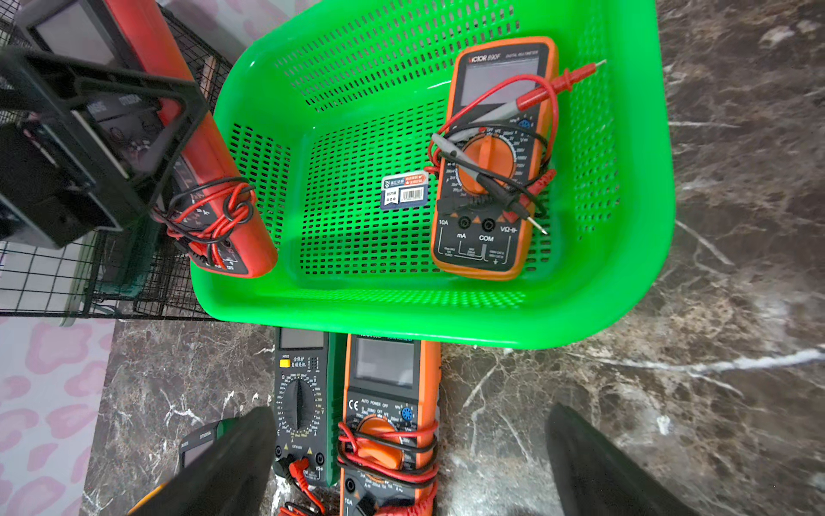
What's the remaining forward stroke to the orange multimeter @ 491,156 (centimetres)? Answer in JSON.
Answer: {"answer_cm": 16.5}
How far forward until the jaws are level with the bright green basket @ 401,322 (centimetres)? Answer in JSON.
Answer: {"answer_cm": 7.9}
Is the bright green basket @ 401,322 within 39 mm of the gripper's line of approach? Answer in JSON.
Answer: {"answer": true}
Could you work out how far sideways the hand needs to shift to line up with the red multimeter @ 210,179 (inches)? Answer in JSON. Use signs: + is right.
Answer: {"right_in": -5.0}
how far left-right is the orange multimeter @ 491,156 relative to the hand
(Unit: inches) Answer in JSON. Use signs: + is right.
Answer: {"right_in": 2.4}
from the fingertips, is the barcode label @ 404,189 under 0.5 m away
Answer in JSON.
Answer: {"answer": true}
